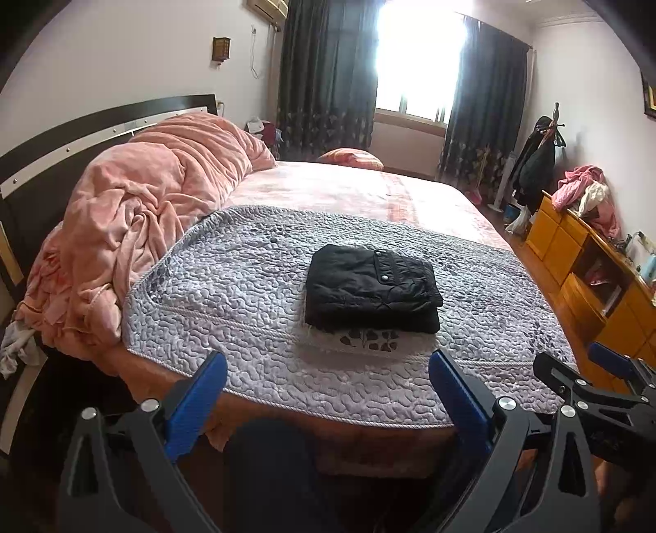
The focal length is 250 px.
The grey quilted cover at (230, 286) has a depth from the camera of 639 millimetres.
Between the rumpled pink blanket at (134, 216) and the bed at (328, 184), the object deeper in the scene is the bed.
At its longest, the black pants at (371, 286) measures roughly 304 millimetres.
The bed at (328, 184) and the grey quilted cover at (230, 286) sit about 925 millimetres from each other.
